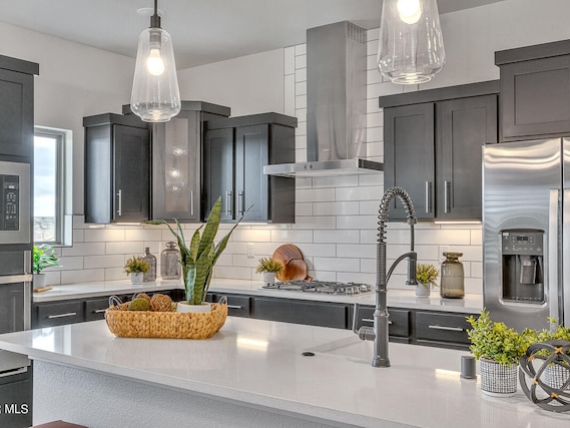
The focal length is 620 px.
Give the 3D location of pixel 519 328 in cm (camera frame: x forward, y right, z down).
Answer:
(331, 125, 61)

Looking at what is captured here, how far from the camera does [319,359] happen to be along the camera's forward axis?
215 centimetres

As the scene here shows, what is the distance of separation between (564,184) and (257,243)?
8.88 ft

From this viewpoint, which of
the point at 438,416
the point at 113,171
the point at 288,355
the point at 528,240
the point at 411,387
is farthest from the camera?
the point at 113,171

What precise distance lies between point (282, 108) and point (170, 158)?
3.38ft

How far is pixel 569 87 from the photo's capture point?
3331 mm

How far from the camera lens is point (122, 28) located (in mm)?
4727

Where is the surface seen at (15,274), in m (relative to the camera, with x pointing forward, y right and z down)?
(3.92, -1.72, 0.38)

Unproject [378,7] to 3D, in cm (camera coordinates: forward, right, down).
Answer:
(425, 64, -142)

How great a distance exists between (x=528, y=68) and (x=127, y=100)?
3516 mm

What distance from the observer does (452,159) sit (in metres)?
3.99

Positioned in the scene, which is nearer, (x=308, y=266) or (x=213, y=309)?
(x=213, y=309)

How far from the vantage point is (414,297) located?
160 inches

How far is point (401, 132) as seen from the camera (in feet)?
13.8

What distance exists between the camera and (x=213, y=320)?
2479 mm

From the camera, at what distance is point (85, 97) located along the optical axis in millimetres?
5202

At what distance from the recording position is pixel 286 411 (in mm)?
1705

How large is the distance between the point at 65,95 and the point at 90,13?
0.89m

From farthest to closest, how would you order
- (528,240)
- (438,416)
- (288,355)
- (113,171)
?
(113,171) → (528,240) → (288,355) → (438,416)

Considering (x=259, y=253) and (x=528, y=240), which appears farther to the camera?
(x=259, y=253)

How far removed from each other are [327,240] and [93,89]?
2385 mm

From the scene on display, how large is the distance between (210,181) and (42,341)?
9.07ft

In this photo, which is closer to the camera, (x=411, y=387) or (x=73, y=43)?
(x=411, y=387)
